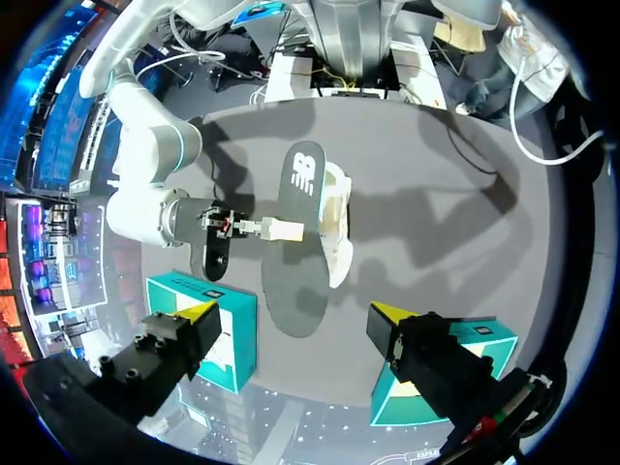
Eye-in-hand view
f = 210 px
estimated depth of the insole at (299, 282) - 0.249 m
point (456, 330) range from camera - 0.372 m
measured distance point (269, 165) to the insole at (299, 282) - 0.412 m
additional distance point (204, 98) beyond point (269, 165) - 0.994 m
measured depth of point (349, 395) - 0.499 m
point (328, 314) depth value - 0.521 m
